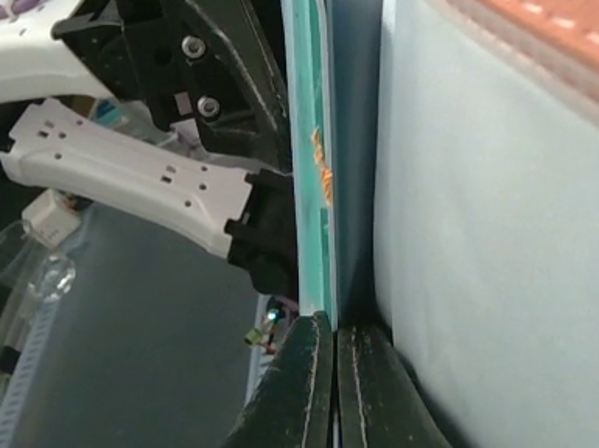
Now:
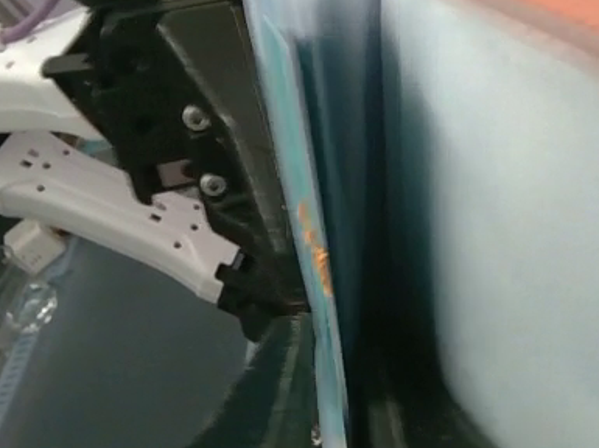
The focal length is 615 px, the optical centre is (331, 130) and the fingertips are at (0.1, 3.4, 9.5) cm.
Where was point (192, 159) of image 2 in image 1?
[192, 92]
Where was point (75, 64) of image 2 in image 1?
[82, 23]
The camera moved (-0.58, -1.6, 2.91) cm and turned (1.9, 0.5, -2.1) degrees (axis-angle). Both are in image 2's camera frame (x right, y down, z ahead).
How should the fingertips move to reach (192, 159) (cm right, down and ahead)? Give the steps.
Match in image 1: (192, 92)
Lens distortion: small
With the camera's turn undone = (192, 92) rotated by (-1.9, -0.5, 2.1) degrees = (188, 107)
Disparity in y = 107 - 159 = -52 px
Pixels from centre = 107 - 130 = -23 px
Depth = (focal length * move down - pixels from centre * move ahead) / disparity = (615 * (-1.6) - (-23) * 2.91) / (-52) = (-984 - (-66.93)) / (-52) = -917.07 / (-52) = 17.6 cm
Right of the camera = (x - centre x) * depth / focal length = (192 - 331) * 17.6 / 615 = -4.0 cm
Down from the camera = (y - centre y) * depth / focal length = (159 - 130) * 17.6 / 615 = 0.8 cm
Offset = (right, down, depth) - fingertips = (-4.0, 0.8, 17.6) - (0.1, 3.4, 9.5) = (-4.1, -2.6, 8.1) cm
Would the fingertips close on that exact spot? no
